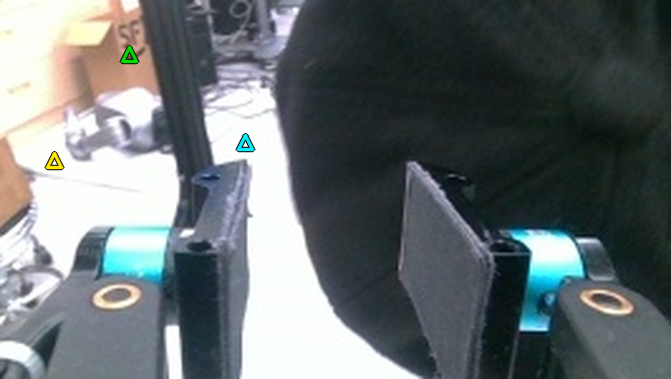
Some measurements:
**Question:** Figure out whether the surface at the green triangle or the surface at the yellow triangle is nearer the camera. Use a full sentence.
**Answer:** In the comparison between the surface at the yellow triangle and the surface at the green triangle, the closer to the camera is the surface at the yellow triangle.

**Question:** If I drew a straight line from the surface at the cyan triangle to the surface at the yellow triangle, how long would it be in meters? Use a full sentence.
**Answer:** The Euclidean distance from the surface at the cyan triangle to the surface at the yellow triangle measures 0.94 meters.

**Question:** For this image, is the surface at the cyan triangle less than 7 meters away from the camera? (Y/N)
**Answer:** Y

